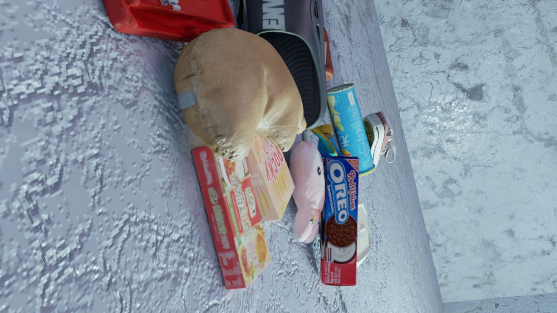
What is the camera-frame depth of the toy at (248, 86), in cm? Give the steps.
Opposite edges: (234, 28), (234, 161)
Real size parallel to the image plane ~ 15.0 cm
Apparent size = 161 - 28 = 133 px
Focal length ~ 460 px
Distance from the camera = focal length * real size / apparent size = 460 * 15.0 / 133 = 51.9 cm
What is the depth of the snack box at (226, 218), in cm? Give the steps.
Opposite edges: (207, 146), (242, 288)
Real size parallel to the image plane ~ 15.9 cm
Apparent size = sqrt((242 - 207)**2 + (288 - 146)**2) = 146 px
Distance from the camera = focal length * real size / apparent size = 460 * 15.9 / 146 = 50.1 cm
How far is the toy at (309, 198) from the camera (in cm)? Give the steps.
Opposite edges: (303, 140), (311, 241)
Real size parallel to the image plane ~ 15.8 cm
Apparent size = sqrt((311 - 303)**2 + (241 - 140)**2) = 101 px
Distance from the camera = focal length * real size / apparent size = 460 * 15.8 / 101 = 72.0 cm
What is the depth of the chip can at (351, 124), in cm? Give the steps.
Opposite edges: (338, 85), (362, 175)
Real size parallel to the image plane ~ 21.7 cm
Apparent size = sqrt((362 - 338)**2 + (175 - 85)**2) = 93 px
Distance from the camera = focal length * real size / apparent size = 460 * 21.7 / 93 = 107.3 cm
